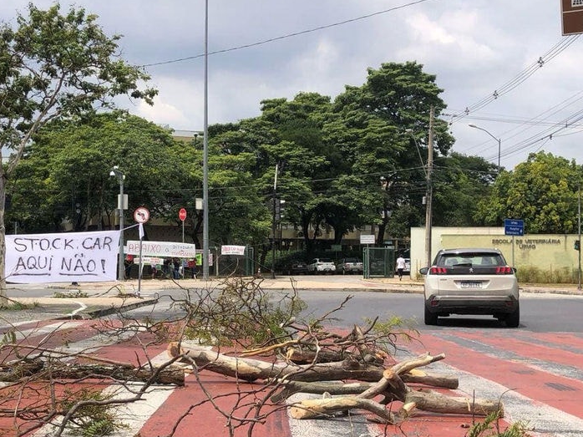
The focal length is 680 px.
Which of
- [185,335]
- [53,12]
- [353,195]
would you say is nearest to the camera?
[185,335]

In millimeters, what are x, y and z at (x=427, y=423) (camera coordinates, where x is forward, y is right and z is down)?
(5640, 1093, 1671)

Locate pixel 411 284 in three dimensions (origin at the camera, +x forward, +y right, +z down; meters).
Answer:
(37.86, 6.40, 3.62)

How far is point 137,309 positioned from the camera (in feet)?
60.7

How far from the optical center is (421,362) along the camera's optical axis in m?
6.32

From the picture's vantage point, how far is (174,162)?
46257mm

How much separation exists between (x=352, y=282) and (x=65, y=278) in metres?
25.5

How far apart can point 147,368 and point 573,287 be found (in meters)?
36.7

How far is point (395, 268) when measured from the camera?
51.7 meters

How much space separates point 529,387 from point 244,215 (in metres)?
42.5

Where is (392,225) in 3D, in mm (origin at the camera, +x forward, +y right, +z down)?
(59958, 8532, 637)

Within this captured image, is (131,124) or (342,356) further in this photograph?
(131,124)

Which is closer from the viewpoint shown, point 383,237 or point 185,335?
point 185,335

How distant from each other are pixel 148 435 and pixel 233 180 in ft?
147

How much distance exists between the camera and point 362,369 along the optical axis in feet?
21.3

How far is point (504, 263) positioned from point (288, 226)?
51601 mm

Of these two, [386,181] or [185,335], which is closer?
[185,335]

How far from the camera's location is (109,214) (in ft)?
162

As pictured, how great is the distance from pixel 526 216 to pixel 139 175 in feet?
117

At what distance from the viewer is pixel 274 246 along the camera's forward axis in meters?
53.3

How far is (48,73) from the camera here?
17.8 metres

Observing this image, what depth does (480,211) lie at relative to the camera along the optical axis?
68.7 m

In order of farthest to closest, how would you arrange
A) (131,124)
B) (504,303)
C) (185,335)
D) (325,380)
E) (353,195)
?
(353,195) → (131,124) → (504,303) → (185,335) → (325,380)
